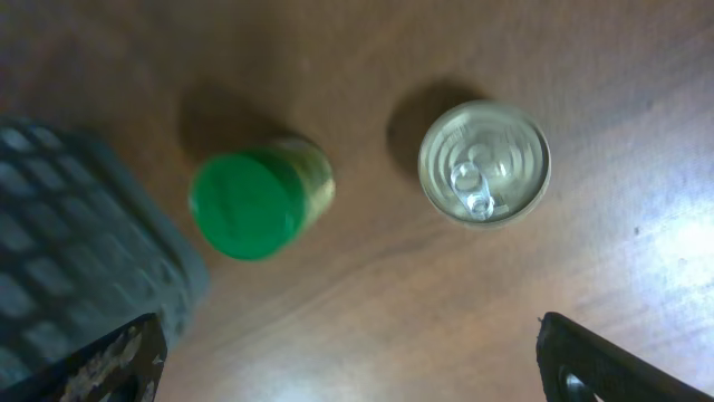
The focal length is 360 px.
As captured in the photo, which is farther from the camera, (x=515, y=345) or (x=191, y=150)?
(x=191, y=150)

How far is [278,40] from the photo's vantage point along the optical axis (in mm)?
263

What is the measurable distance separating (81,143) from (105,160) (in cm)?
2.1

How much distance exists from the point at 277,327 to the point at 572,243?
257 mm

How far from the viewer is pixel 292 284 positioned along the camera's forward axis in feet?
1.050

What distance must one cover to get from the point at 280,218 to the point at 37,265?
15.1 centimetres

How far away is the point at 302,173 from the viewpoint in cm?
22.6

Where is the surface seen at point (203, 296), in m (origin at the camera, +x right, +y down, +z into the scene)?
(-0.143, 0.092, 0.344)

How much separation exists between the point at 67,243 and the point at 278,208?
151 millimetres

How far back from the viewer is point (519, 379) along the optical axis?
0.950 feet

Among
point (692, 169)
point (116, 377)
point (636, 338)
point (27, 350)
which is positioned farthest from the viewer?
point (636, 338)

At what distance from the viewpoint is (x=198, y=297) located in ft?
1.092

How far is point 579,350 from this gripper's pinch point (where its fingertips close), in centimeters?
5.2

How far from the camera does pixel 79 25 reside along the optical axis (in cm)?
30.3

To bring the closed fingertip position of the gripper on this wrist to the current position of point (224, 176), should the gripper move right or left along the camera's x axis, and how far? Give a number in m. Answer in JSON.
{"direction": "left", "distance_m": 0.075}

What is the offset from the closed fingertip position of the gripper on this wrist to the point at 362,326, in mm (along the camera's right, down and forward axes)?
(7, 75, 219)

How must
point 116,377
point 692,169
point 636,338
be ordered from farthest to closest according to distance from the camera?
point 636,338 → point 692,169 → point 116,377

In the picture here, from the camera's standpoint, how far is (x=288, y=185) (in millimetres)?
207

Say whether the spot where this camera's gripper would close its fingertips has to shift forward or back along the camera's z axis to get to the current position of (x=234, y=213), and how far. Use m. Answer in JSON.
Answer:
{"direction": "forward", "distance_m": 0.120}

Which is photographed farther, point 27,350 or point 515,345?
point 515,345

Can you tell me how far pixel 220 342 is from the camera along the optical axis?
36.3 centimetres

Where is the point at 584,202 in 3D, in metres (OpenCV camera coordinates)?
(0.154, 0.002, 0.240)

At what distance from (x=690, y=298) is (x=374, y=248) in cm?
21.6

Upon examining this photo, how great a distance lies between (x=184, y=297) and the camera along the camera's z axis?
302 mm

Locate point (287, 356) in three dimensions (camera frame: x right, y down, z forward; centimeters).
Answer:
(-6.4, 15.0, 34.5)

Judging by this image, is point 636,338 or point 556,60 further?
point 636,338

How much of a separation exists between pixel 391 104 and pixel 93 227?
9.09 inches
